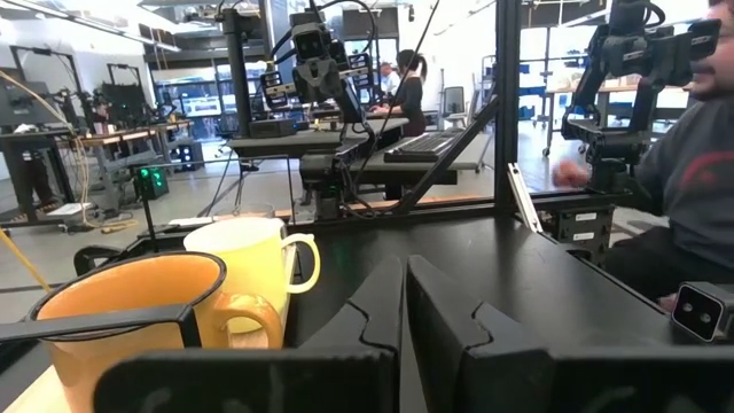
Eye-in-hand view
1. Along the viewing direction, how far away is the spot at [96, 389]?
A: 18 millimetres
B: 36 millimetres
B
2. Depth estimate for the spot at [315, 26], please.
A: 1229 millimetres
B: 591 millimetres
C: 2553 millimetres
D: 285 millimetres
B
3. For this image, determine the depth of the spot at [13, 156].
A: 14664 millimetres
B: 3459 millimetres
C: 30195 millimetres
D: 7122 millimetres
B
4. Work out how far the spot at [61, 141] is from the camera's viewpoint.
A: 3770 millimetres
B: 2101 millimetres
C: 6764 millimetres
A
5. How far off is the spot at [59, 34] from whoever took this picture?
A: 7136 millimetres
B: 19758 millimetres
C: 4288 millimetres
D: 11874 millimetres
C
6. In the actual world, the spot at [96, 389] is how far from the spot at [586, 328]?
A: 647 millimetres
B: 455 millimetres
B
